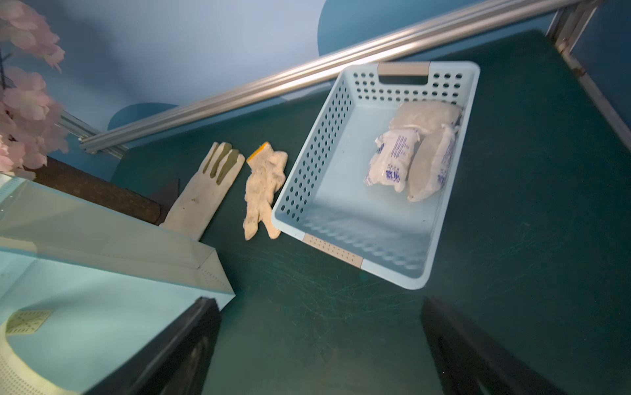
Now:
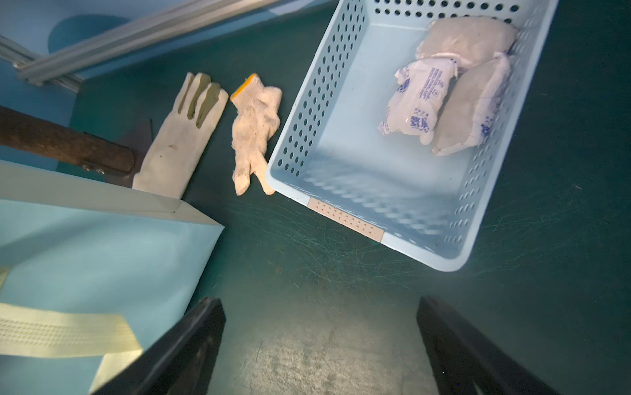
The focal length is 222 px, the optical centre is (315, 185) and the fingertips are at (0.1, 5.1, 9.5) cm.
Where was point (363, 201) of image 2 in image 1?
[353, 241]
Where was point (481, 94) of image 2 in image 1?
[435, 153]
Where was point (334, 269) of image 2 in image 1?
[329, 305]
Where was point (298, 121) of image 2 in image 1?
[298, 175]
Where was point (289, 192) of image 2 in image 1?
[289, 230]
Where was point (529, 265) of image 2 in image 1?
[497, 294]
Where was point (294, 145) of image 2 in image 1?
[295, 194]
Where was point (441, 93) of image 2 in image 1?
[408, 153]
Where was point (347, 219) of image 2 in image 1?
[334, 249]
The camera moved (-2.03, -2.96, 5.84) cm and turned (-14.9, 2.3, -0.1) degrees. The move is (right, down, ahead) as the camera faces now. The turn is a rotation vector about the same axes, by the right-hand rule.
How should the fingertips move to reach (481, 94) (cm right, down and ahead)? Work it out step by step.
Same point in image 1: (435, 153)
Lens distortion: small
Corrected for the turn = (435, 153) rotated by (14.9, -2.3, 0.1) degrees = (432, 92)
Parallax in x = 432 - 481 = -49 px
Pixels from centre = 432 - 315 = 117 px
Depth = (focal length * move right - pixels from centre * move ahead) / parallax = (222 * (-2.03) - 117 * 5.84) / (-49) = (-450.66 - 683.28) / (-49) = -1133.94 / (-49) = 23.1 cm
Right of the camera: about 17.3 cm
Down from the camera: about -8.7 cm
From the fingertips = (right, down, depth) - fingertips = (17.3, -8.7, 23.1) - (0.1, 5.1, 9.5) = (17.2, -13.8, 13.6) cm
Between the fingers? no
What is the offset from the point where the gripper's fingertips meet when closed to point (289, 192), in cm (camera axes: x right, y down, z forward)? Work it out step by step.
Same point in image 1: (289, 230)
Lens distortion: small, but non-square pixels can throw off triangulation
Depth by eye: about 24.1 cm
Right of the camera = (x - centre x) * depth / focal length = (289 - 315) * 24.1 / 222 = -2.8 cm
Down from the camera = (y - centre y) * depth / focal length = (192 - 185) * 24.1 / 222 = 0.8 cm
From the fingertips = (right, down, depth) - fingertips = (-2.8, 0.8, 24.1) - (0.1, 5.1, 9.5) = (-2.9, -4.3, 14.6) cm
Between the fingers? no
